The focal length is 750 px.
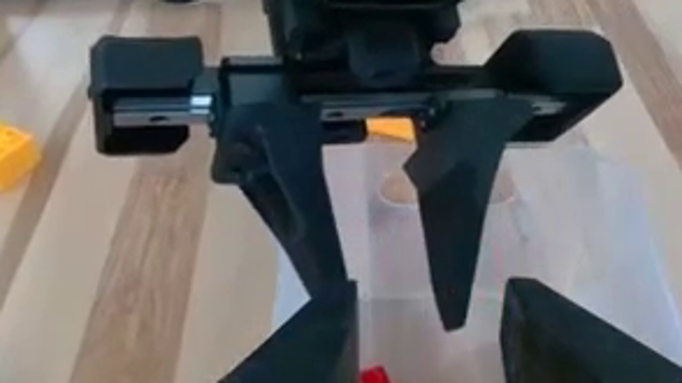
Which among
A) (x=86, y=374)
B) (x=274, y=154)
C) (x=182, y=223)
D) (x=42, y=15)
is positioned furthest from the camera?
(x=42, y=15)

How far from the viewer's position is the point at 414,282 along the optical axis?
361 mm

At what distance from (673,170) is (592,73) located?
17.6cm

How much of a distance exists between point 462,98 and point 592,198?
17.1cm

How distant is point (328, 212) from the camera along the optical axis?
0.239 m

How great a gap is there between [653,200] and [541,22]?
7.90 inches

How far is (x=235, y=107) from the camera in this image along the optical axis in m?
0.233

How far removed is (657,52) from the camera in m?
0.507

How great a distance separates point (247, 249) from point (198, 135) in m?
0.106

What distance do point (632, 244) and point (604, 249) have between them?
14mm

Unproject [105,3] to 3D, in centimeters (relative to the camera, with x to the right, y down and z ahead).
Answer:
(-18.8, -15.1, 60.6)

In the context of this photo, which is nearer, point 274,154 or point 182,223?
point 274,154

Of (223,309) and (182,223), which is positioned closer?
(223,309)

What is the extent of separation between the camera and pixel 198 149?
0.451m

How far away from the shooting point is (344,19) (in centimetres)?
23.3

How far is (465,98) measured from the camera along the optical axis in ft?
0.845

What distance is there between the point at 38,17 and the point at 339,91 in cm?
42.9

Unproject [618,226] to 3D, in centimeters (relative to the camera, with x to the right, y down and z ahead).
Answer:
(14.1, 1.7, 37.9)

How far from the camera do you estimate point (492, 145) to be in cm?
25.2

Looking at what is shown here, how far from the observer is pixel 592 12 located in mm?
552

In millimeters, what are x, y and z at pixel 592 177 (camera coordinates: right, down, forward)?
(139, -8, 410)

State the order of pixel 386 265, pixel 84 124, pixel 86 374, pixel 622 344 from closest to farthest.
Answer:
pixel 622 344 < pixel 86 374 < pixel 386 265 < pixel 84 124
